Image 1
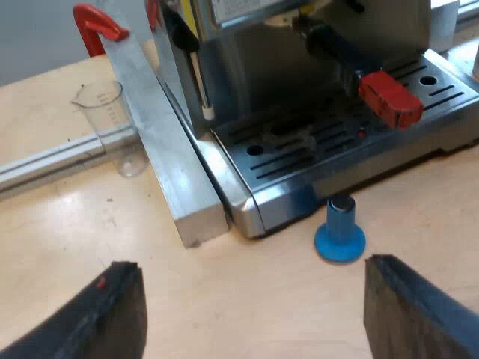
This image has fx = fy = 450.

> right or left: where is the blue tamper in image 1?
right
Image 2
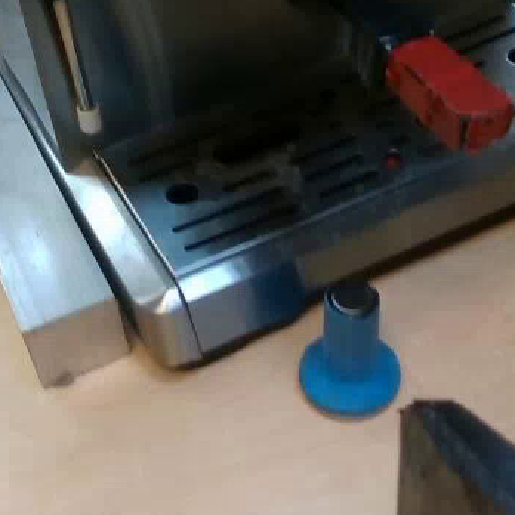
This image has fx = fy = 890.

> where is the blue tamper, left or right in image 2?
right
